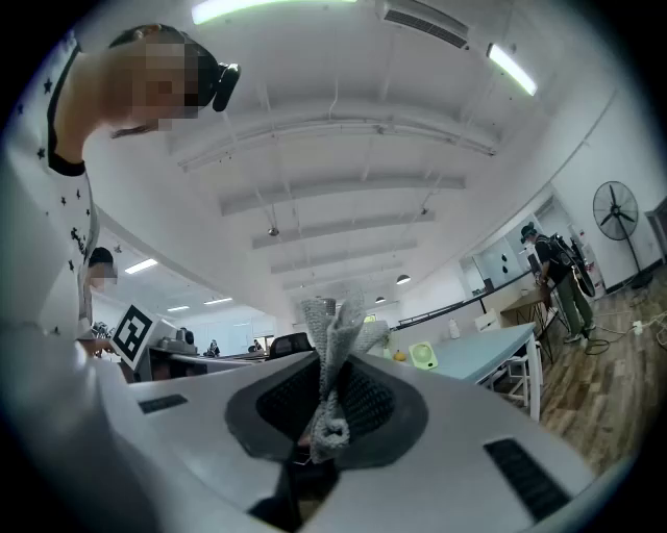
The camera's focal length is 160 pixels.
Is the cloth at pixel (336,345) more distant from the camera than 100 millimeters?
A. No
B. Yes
A
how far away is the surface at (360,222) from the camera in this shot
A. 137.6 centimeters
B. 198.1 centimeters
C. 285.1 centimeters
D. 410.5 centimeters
D
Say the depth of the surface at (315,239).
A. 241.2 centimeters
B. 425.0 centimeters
B
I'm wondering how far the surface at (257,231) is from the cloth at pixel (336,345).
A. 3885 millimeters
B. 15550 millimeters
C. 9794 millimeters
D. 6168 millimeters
A
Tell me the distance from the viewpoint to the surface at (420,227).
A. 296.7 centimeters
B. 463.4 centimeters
B
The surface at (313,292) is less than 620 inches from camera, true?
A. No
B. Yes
B
